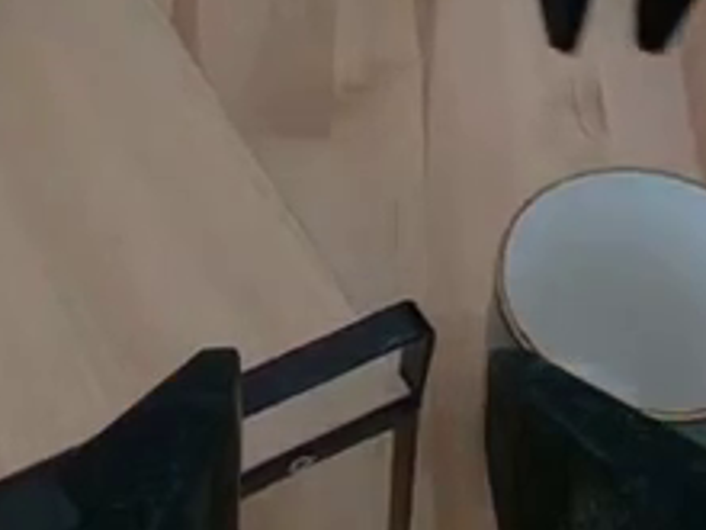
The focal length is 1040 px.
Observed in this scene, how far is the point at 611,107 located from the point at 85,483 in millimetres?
493

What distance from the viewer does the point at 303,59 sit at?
549mm

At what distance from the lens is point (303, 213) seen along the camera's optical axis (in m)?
0.49

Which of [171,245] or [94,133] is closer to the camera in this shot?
[171,245]

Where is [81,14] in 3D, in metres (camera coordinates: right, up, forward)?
(-0.094, 0.086, 0.349)

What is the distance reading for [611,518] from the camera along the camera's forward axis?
7.8 cm

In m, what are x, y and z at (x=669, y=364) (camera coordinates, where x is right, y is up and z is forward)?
(0.093, -0.029, 0.314)

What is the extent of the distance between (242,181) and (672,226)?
14.1 centimetres

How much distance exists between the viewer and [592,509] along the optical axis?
0.08 meters

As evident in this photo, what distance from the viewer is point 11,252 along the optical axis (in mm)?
285

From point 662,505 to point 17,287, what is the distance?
0.770 ft

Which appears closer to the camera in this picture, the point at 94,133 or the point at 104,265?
the point at 104,265

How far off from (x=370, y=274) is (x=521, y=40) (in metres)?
0.18

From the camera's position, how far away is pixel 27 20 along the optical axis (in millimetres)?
346

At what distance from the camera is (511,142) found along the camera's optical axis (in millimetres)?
517

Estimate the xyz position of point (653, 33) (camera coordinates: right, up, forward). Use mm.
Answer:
(88, 69, 311)

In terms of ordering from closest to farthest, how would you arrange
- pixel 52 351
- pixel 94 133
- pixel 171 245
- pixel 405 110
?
pixel 52 351, pixel 171 245, pixel 94 133, pixel 405 110

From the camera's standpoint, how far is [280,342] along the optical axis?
0.27 metres

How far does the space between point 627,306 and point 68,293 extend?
16.8 centimetres

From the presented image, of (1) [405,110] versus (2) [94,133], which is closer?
(2) [94,133]

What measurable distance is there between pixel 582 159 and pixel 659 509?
1.491 feet

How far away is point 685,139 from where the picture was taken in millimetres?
522

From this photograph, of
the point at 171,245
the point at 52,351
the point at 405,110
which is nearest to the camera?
the point at 52,351
